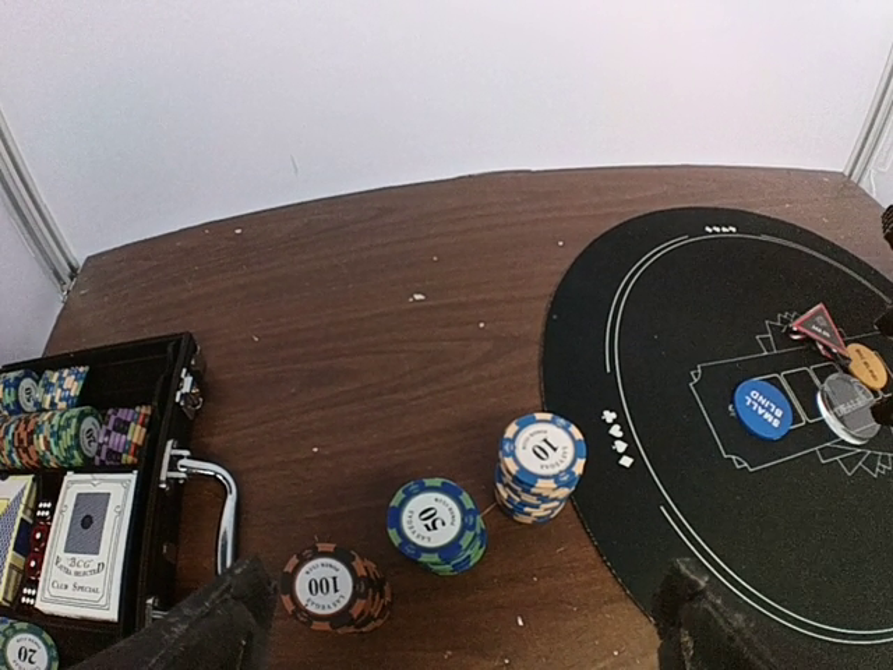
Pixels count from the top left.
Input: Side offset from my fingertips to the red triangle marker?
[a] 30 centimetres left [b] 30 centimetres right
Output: b
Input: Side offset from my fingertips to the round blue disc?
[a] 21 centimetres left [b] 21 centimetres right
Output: b
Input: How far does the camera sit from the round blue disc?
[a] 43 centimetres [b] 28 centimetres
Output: b
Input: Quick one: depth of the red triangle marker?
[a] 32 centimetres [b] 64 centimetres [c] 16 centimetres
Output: a
